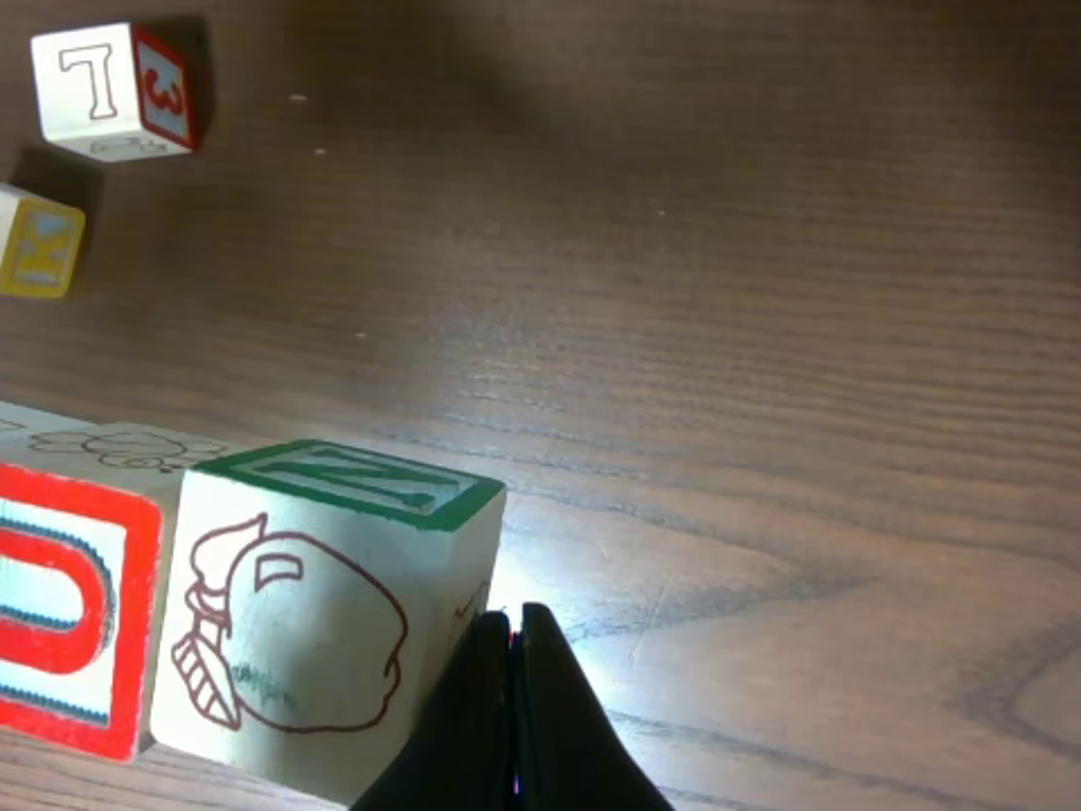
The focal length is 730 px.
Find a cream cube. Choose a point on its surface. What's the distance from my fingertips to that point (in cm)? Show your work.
Where the fingertips would meet: at (491, 671), depth ~ 9.5 cm
Cream cube: at (111, 82), depth ~ 20.0 cm
Forward = object depth - fingertip depth = 20.0 - 9.5 = 10.5 cm
Right of the fingertips ~ -10.5 cm
Down from the fingertips ~ -12.3 cm
Straight-line distance = sqrt(forward**2 + right**2 + down**2) = sqrt(10.5**2 + (-10.5)**2 + (-12.3)**2) = 19.3 cm
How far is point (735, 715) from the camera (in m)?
0.226
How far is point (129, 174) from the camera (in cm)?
23.3
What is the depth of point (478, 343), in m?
0.224
